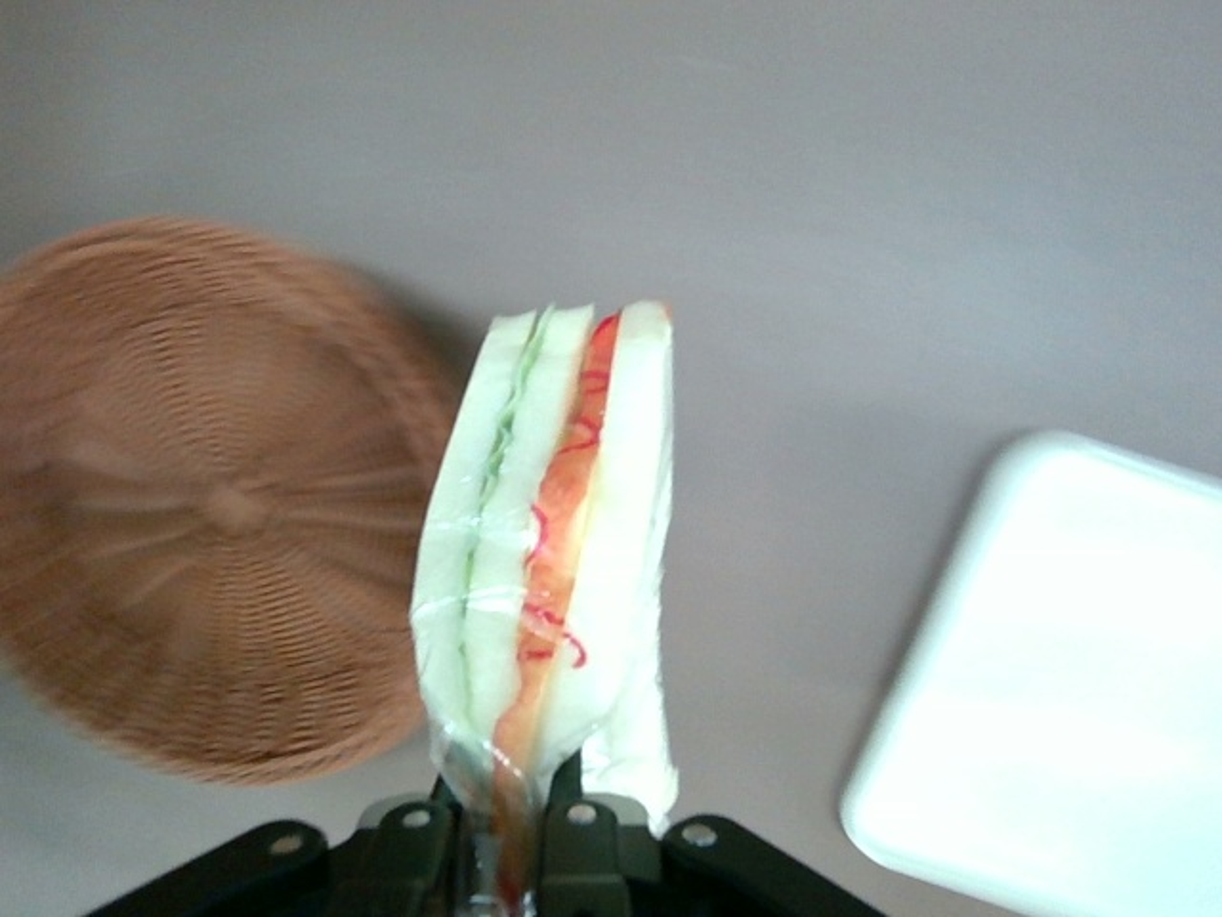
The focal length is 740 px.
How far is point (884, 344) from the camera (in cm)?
37.6
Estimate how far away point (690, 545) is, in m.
0.41
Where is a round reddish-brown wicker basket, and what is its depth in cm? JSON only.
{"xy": [226, 428], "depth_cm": 40.2}
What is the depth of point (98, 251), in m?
0.35
